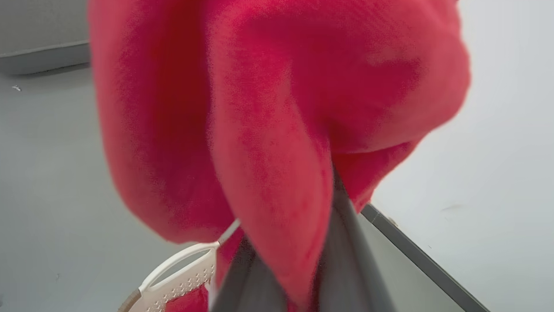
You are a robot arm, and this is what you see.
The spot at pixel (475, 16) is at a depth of 42 cm.
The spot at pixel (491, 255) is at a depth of 49 cm.
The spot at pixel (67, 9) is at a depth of 65 cm.
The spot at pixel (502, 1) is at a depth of 39 cm.
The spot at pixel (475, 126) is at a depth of 46 cm.
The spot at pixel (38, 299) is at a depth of 41 cm.
